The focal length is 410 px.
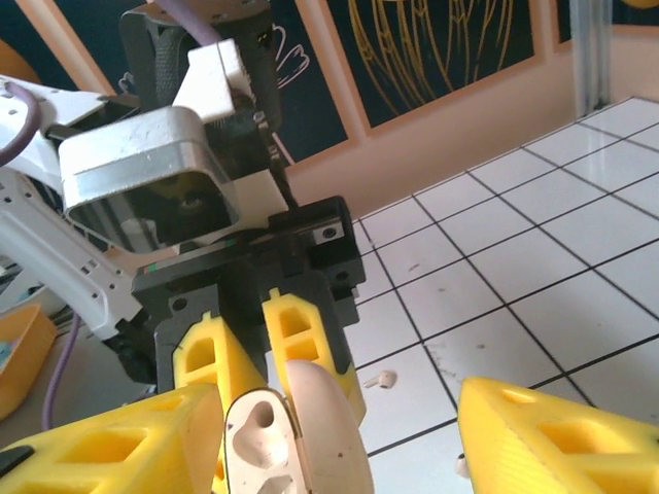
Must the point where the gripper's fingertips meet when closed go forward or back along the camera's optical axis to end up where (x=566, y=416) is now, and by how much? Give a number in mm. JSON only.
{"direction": "back", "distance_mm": 24}

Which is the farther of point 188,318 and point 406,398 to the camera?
point 406,398

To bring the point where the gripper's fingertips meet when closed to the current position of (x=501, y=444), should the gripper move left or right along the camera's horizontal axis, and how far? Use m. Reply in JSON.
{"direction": "right", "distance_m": 0.027}

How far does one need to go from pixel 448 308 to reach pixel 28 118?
422mm

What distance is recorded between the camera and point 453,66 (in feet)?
2.25

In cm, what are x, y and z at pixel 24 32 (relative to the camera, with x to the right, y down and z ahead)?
(-42.6, -30.6, 56.4)

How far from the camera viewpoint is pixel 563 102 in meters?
0.75

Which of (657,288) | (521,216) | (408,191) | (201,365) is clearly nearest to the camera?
(201,365)

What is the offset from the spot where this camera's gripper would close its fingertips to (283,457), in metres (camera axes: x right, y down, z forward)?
(-0.015, 0.026, 0.025)

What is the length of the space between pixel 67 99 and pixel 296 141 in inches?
18.03

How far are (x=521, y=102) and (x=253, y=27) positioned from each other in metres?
0.70

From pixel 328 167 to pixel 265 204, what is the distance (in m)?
0.58

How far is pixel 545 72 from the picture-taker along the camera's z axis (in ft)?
2.34

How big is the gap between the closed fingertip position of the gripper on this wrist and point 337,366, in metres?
0.04

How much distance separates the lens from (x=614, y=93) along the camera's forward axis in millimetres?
712

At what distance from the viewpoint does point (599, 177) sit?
21.64 inches

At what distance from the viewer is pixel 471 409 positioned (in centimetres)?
8.3

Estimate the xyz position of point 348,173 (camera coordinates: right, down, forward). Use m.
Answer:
(0.035, -0.143, 0.747)

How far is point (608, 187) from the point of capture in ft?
1.73

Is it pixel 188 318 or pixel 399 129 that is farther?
pixel 399 129

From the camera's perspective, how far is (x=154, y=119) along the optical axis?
11.2 centimetres

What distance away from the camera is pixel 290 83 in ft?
2.15

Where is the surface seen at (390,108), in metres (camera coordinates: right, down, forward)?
(0.106, -0.247, 0.702)

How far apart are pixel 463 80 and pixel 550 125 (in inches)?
8.07

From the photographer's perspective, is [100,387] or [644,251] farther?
[100,387]

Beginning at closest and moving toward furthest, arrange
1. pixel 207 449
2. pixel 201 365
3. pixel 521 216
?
pixel 207 449 → pixel 201 365 → pixel 521 216

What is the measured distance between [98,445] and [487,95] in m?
0.79
